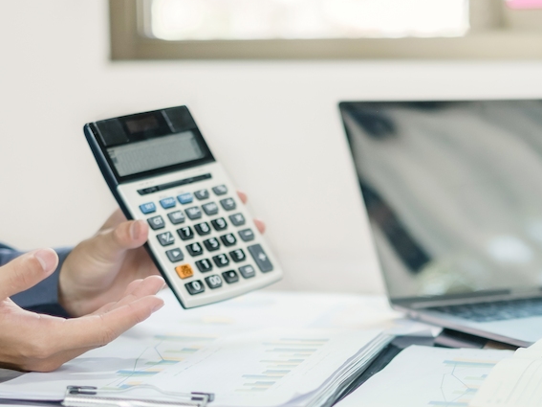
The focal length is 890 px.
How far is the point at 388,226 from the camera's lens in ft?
3.23

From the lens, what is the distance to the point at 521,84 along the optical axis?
120 cm

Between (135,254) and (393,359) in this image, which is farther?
(135,254)

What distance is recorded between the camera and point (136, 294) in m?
0.81

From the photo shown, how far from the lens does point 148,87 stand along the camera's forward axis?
4.43 ft

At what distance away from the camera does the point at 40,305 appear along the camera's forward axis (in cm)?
101

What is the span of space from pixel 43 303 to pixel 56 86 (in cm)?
49

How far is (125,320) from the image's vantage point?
0.75m

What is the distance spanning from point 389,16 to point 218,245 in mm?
2030

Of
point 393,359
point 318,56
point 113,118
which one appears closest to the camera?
point 393,359

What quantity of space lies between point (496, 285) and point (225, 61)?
1.83 ft

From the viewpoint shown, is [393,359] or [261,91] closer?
[393,359]

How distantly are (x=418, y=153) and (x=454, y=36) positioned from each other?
293 mm

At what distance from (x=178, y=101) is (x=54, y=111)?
20 cm

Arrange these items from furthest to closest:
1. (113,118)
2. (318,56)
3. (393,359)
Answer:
1. (318,56)
2. (113,118)
3. (393,359)

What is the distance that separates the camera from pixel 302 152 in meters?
1.29

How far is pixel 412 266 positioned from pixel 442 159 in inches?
5.6

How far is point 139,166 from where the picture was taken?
36.8 inches

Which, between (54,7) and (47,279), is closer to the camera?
(47,279)

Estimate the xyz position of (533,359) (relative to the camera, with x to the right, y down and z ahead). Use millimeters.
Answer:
(201, 119, 669)

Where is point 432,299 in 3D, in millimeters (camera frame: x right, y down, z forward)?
(176, 104, 962)

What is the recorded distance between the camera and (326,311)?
103 cm

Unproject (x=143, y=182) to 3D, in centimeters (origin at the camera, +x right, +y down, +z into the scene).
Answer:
(-13, -2, 93)
